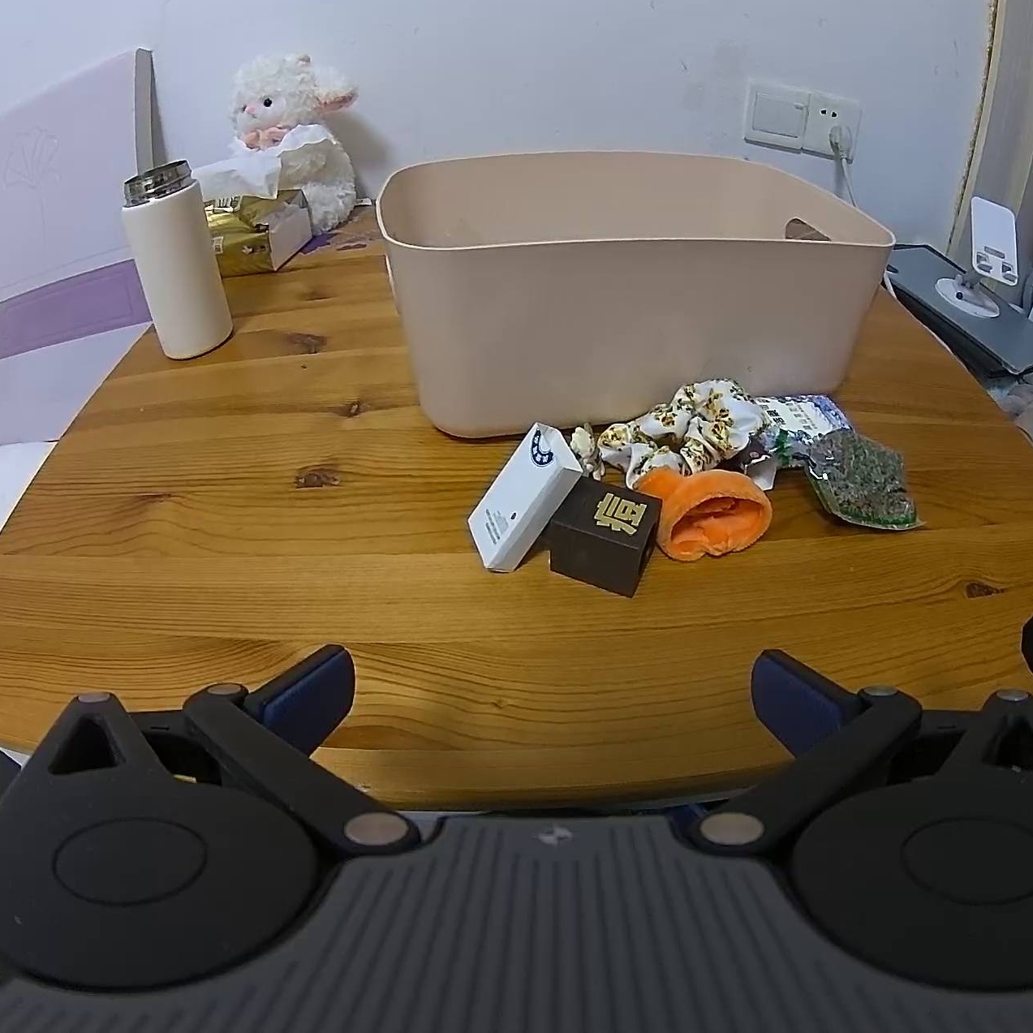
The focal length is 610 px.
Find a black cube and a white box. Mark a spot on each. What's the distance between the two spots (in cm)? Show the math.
Black cube: at (601, 529), depth ≈ 24.2 cm
White box: at (543, 471), depth ≈ 24.0 cm
Offset in the image plane ≈ 3.3 cm
Depth offset = 24.2 - 24.0 = 0.2 cm
Total distance = √(offset in the image plane² + depth offset²) = √(3.3² + 0.2²) = 3.3 cm
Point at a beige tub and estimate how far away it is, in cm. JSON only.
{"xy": [561, 290], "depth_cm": 25.9}
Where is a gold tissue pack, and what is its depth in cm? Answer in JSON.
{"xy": [254, 232], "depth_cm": 49.9}
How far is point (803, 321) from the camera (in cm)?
30.2
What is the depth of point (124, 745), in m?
0.07
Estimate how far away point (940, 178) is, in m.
0.69
